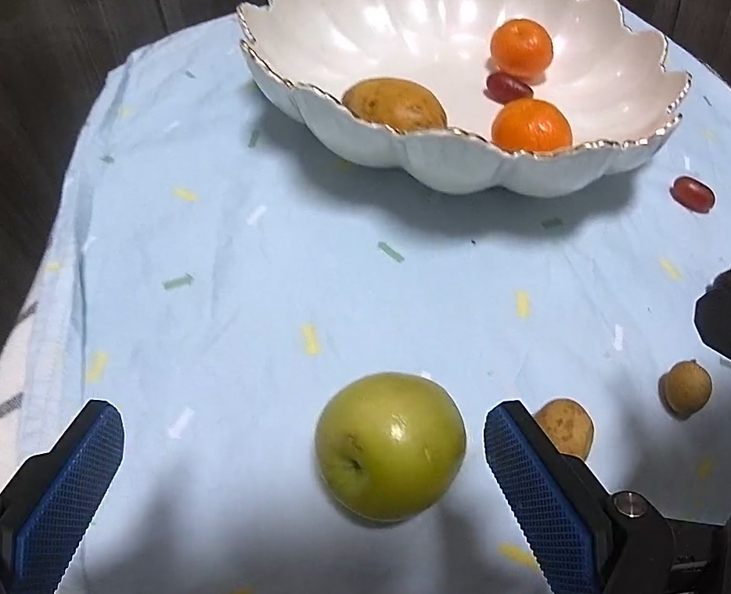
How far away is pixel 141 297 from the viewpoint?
20.8cm

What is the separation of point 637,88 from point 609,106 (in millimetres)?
25

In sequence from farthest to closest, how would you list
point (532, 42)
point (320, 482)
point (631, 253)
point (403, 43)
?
point (403, 43) > point (532, 42) > point (631, 253) > point (320, 482)

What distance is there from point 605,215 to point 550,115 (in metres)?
0.063

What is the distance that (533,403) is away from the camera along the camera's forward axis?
181 millimetres

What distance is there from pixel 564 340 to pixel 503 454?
109 mm

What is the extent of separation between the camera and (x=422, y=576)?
143mm

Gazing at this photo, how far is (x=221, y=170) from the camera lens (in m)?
0.260

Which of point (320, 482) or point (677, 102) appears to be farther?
point (677, 102)

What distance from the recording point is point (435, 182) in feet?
0.681

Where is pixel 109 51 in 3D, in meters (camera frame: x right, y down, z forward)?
(-0.252, -0.249, 0.389)

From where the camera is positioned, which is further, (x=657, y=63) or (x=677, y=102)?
(x=657, y=63)

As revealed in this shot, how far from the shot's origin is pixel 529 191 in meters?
0.213

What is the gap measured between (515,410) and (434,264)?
0.123m

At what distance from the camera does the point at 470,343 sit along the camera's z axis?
0.198 m

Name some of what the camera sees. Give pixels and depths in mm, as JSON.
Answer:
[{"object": "bowl", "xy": [466, 179], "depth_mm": 199}, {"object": "cloth", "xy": [232, 226], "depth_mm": 234}, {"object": "apple", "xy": [390, 445], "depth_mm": 131}, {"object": "small pear", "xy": [566, 426], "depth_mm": 152}]

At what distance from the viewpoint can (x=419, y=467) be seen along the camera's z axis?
0.131 m

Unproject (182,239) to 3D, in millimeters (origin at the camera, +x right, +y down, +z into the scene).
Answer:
(-92, -29, 229)
